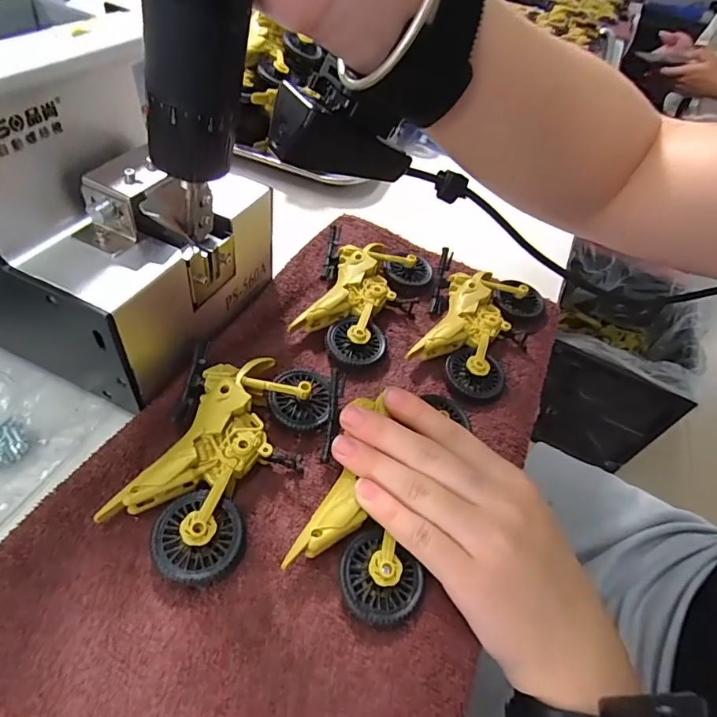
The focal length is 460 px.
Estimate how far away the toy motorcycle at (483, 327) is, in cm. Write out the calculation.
Edges: (520, 283), (458, 394)
True span ≈ 8.5 cm
Span in the image = √((520 − 458)² + (394 − 283)²) = 127 px
Distance from the camera = focal length × true span / span in the image = 460 × 8.5 / 127 = 30.8 cm
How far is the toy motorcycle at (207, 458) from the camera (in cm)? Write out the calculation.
Edges: (313, 373), (161, 574)
True span ≈ 12.2 cm
Span in the image = √((313 − 161)² + (574 − 373)²) = 252 px
Distance from the camera = focal length × true span / span in the image = 460 × 12.2 / 252 = 22.3 cm
